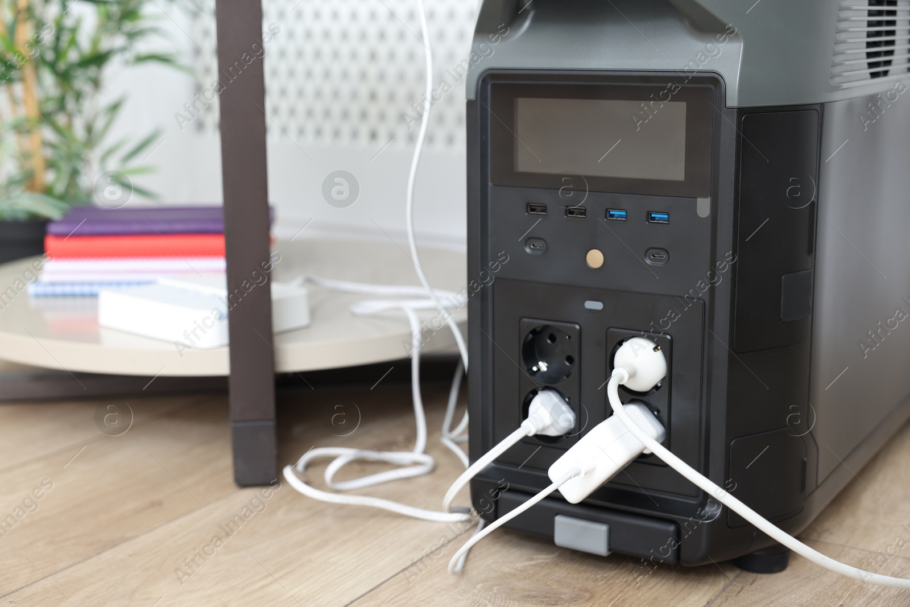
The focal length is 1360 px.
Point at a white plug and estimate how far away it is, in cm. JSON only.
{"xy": [605, 451], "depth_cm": 127.0}
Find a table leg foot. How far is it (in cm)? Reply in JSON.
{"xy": [254, 451], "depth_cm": 151.2}
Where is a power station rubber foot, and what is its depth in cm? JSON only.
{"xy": [764, 561], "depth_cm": 133.2}
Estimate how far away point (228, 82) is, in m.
1.41
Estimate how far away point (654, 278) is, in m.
1.27
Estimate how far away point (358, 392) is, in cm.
184.1
